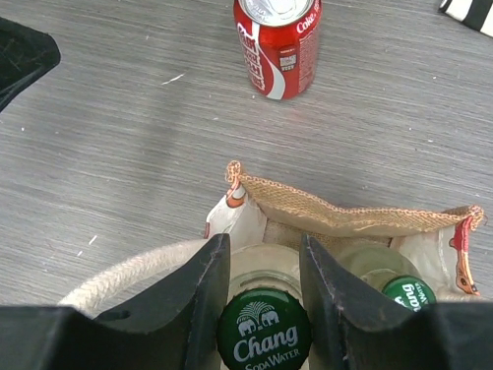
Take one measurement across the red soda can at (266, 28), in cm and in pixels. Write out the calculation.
Physical size: about 6.0 cm
Edge pixels: (237, 28), (319, 28)
Size in pixels = 319 - 237 = 82 px
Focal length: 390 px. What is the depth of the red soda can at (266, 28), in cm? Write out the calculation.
Depth = focal length * physical size / size in pixels = 390 * 6.0 / 82 = 28.5 cm
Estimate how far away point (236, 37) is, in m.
0.389
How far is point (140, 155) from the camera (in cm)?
37.2
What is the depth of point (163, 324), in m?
0.065
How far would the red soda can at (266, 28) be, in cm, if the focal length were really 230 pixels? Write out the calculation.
Depth = focal length * physical size / size in pixels = 230 * 6.0 / 82 = 16.8 cm
